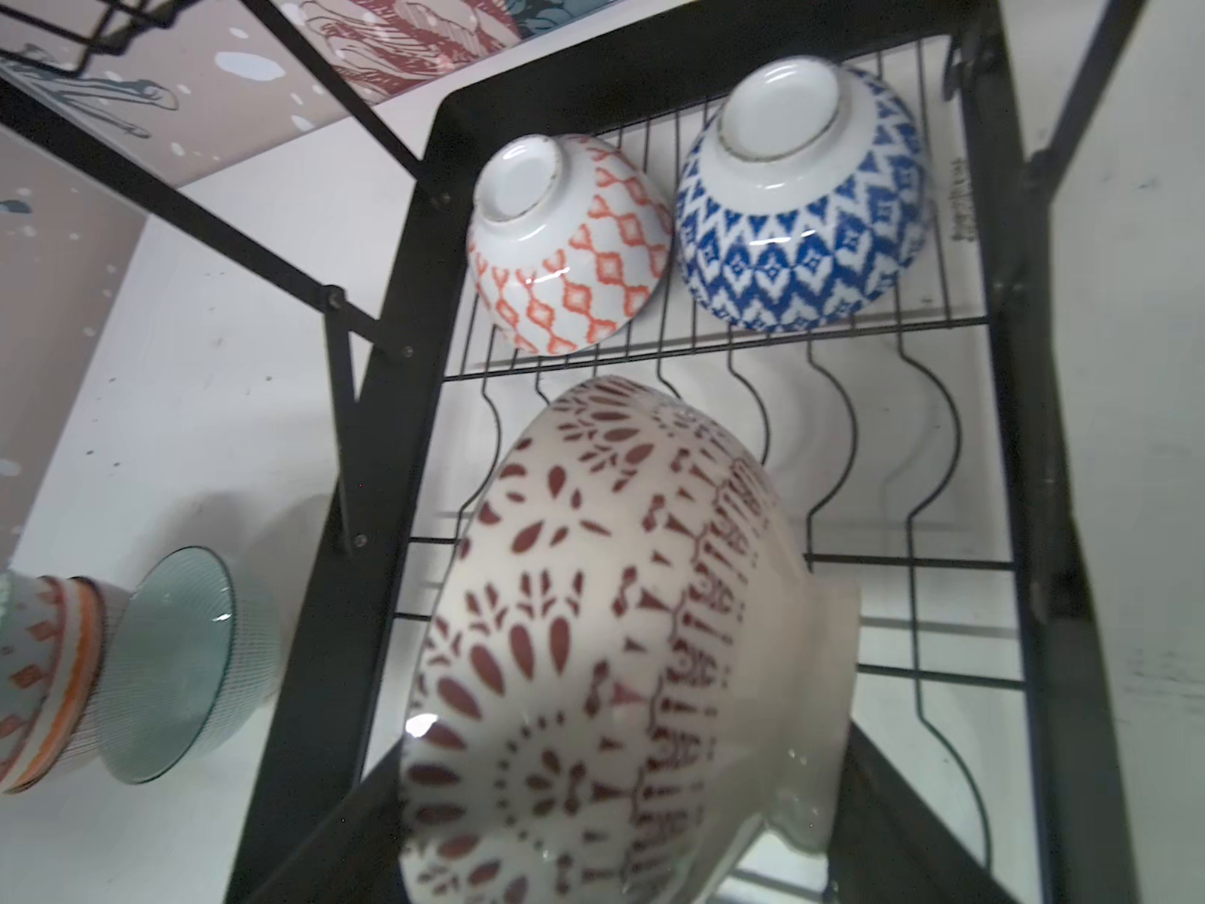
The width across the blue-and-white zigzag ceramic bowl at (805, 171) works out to 10.1 centimetres.
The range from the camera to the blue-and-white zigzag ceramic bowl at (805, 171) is 19.1 centimetres.
